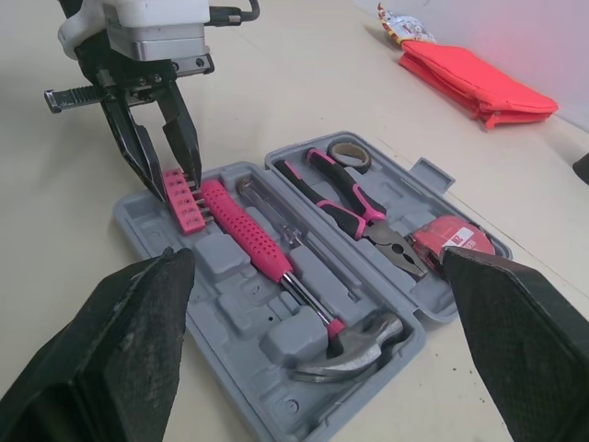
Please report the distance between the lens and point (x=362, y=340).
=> 207 millimetres
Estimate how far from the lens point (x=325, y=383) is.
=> 189 millimetres
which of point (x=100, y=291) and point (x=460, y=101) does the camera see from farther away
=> point (x=460, y=101)
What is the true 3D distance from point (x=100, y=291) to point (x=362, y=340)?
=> 167 millimetres
